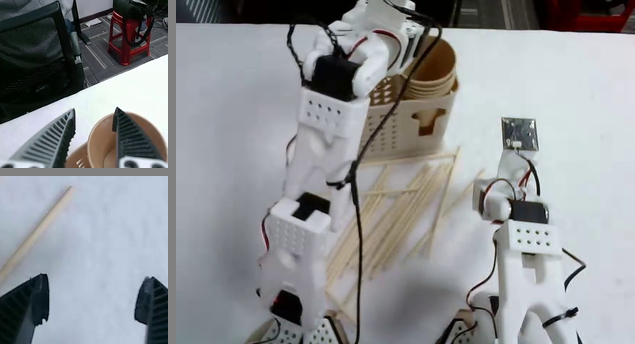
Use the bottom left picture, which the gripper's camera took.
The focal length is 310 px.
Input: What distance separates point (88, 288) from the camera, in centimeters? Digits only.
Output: 19.8
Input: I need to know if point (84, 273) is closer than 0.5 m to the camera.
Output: yes
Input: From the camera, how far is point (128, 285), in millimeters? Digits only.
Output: 201
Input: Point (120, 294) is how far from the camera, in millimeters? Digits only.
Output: 199
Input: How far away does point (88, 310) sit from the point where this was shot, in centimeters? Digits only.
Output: 19.6
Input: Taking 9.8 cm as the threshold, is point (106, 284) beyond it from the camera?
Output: yes
